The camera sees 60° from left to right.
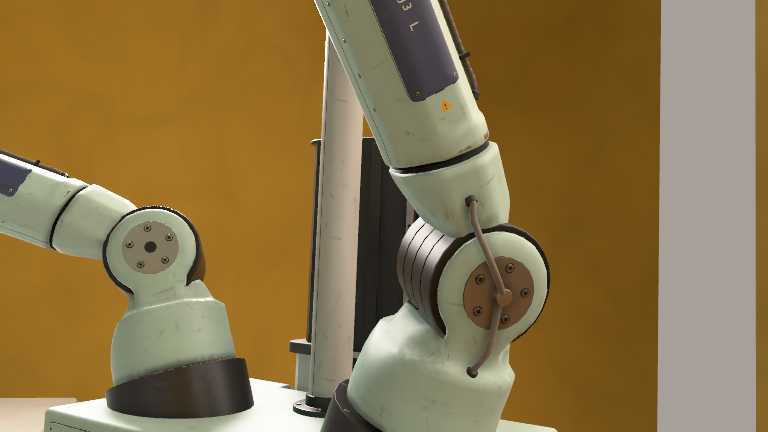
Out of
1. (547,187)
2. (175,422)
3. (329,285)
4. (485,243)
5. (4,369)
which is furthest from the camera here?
(547,187)

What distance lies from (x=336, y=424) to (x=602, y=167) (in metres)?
3.395

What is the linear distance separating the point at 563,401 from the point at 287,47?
2356 millimetres

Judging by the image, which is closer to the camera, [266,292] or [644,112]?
[266,292]

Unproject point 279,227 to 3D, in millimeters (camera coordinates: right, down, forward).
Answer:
(-517, 57, 3313)

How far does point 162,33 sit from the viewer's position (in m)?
3.247

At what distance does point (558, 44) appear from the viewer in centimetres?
372.4

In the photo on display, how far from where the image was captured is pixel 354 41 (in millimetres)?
534

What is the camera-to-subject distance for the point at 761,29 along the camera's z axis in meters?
4.122

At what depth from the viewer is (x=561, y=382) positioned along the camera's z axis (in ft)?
11.802

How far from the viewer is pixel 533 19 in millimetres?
3700

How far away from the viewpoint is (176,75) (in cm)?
324.9

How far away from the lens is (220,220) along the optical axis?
325.2 cm

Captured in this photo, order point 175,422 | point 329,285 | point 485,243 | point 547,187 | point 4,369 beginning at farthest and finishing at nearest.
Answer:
point 547,187
point 4,369
point 329,285
point 175,422
point 485,243

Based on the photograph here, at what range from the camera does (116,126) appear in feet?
10.407

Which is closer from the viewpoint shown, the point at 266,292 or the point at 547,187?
the point at 266,292

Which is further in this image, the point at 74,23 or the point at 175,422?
the point at 74,23

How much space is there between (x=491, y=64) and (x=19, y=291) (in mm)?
2584

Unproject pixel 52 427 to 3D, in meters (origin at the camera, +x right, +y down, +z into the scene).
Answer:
(-0.378, 0.241, 0.763)

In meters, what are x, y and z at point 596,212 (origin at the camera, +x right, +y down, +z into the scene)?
(1.177, -0.019, 3.710)

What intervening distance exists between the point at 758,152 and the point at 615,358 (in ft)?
5.258

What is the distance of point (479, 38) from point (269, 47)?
44.35 inches

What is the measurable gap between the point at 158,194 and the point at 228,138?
428 millimetres
